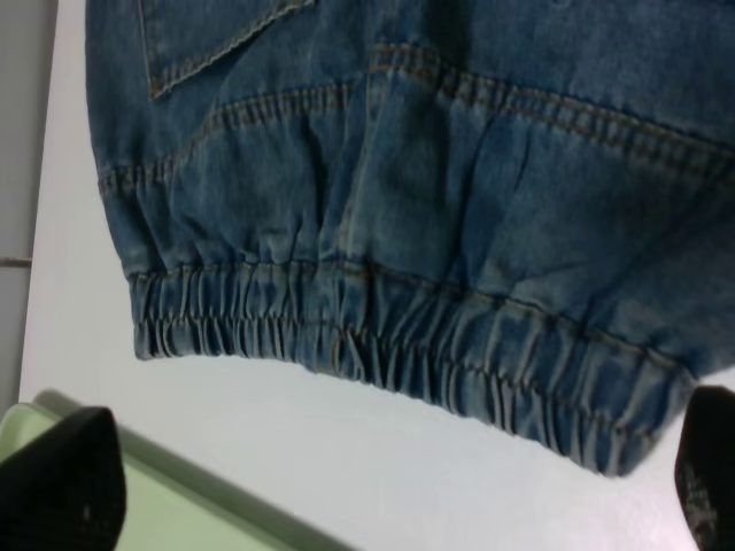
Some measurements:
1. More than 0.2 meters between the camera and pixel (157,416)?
yes
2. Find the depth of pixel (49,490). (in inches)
Its depth is about 4.0 inches.
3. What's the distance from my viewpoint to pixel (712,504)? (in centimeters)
11.2 centimeters or so.
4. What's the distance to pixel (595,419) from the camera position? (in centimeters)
I'd say 24.5 centimeters.
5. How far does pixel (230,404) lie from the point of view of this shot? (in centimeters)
Roughly 40.1 centimeters.
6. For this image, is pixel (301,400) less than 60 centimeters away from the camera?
yes
